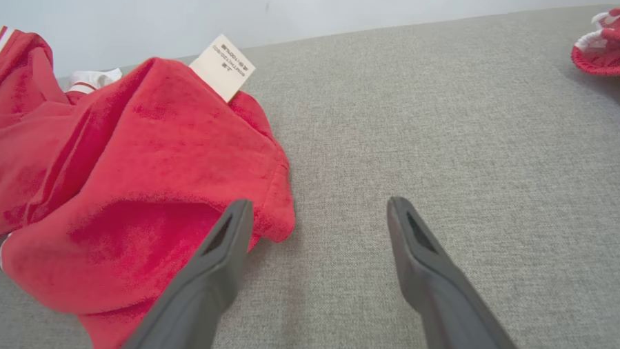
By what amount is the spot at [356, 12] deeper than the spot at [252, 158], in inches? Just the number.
15.1
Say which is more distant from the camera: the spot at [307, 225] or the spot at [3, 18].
spot at [3, 18]
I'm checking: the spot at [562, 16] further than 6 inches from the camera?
Yes
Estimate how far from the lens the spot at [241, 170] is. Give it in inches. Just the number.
6.7
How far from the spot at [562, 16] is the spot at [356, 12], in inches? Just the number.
12.1
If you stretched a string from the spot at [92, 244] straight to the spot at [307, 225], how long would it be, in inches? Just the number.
3.9
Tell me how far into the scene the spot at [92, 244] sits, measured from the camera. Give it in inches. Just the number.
5.9
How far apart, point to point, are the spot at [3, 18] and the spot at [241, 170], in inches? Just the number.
29.2
